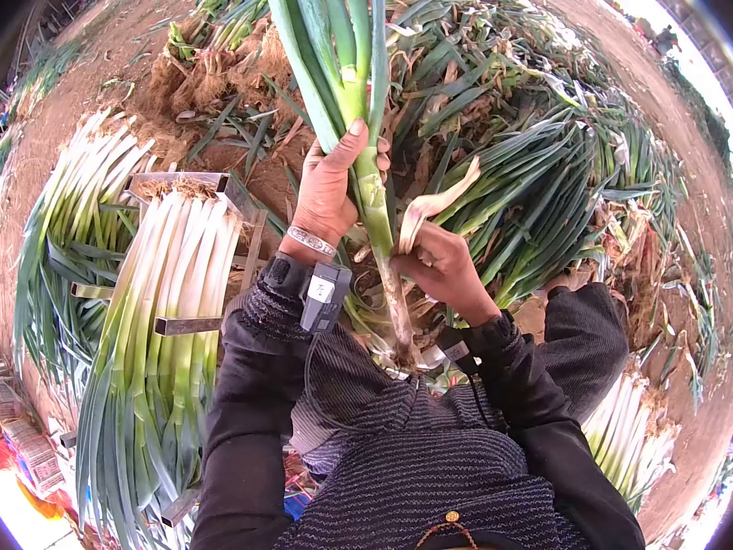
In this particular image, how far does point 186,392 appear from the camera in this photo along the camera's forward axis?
1.377 feet

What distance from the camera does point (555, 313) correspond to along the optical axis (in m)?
0.577

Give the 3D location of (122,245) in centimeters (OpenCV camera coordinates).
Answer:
(-83.0, -10.9, 68.8)

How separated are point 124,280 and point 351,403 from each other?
1.770 feet

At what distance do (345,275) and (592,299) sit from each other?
1.989 ft

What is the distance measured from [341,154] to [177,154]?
2.673ft

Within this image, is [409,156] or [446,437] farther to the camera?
[409,156]

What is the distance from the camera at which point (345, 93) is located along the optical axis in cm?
24.5

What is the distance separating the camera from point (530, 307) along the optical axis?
0.769 m

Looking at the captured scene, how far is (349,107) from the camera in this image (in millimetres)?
254

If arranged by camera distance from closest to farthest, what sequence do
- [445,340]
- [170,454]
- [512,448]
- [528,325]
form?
[512,448] < [445,340] < [170,454] < [528,325]

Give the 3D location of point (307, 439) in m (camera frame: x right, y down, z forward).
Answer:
(-0.085, 0.237, 0.351)

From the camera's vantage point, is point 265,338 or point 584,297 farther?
point 584,297

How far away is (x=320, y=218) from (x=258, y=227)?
0.384 meters

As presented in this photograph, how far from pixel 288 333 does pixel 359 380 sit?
0.507ft

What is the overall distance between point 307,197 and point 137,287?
0.434 m

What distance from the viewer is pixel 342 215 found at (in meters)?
0.292

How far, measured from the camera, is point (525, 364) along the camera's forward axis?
0.964 ft

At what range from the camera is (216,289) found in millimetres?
533

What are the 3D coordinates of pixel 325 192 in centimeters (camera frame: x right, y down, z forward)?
(-4.0, -8.2, 26.9)

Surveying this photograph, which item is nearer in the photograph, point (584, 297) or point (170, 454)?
point (170, 454)

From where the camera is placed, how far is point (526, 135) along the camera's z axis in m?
0.696

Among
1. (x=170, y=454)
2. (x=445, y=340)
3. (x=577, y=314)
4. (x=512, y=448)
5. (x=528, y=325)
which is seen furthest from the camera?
(x=528, y=325)
